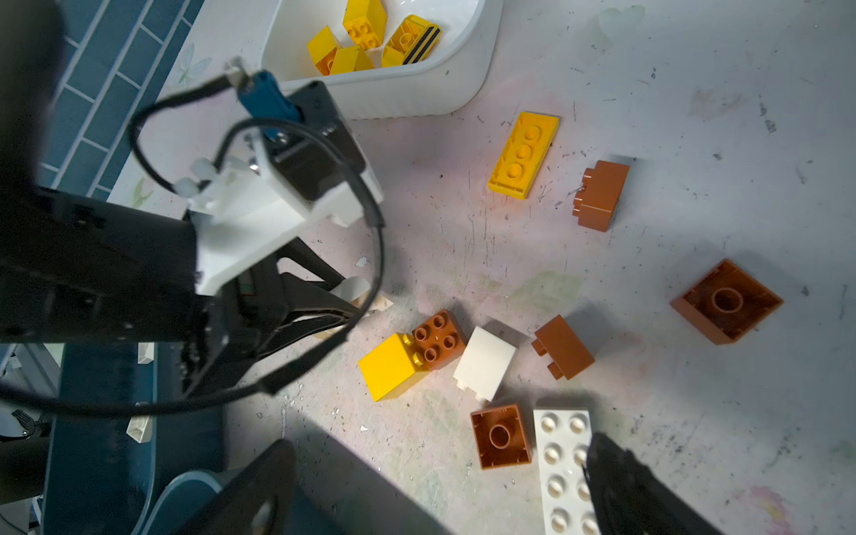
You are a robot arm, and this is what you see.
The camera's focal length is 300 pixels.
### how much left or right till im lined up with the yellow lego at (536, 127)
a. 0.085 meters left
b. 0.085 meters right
b

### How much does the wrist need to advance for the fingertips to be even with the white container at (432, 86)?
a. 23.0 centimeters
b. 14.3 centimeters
a

